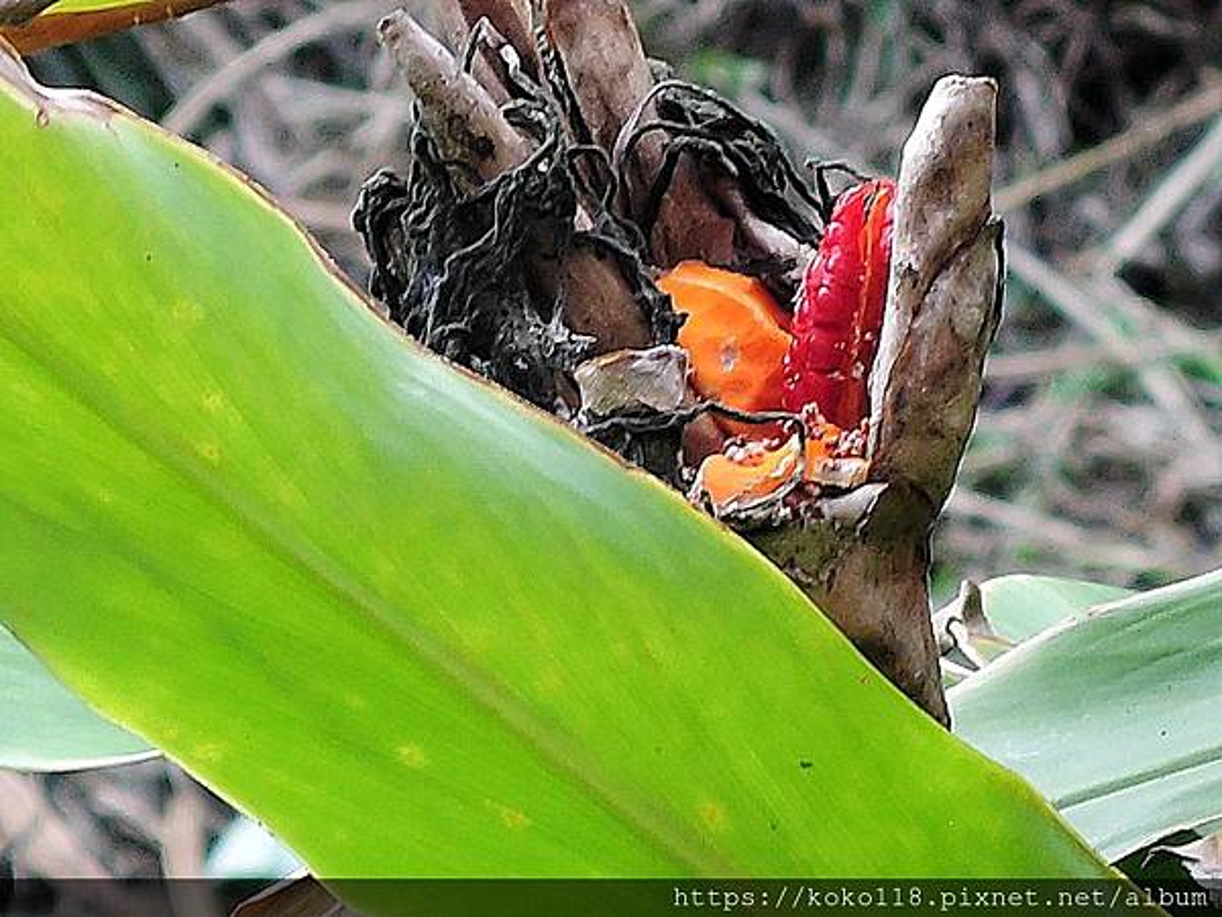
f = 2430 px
the red seed pod at pixel x=842, y=308 observed depth: 24.4 centimeters
estimated depth of the dried plant stalk at pixel x=911, y=396: 22.4 centimeters
the point at x=82, y=106 depth: 19.6 centimeters
camera range to the point at x=375, y=406: 20.0 centimeters
depth of the point at x=302, y=420: 20.0 centimeters
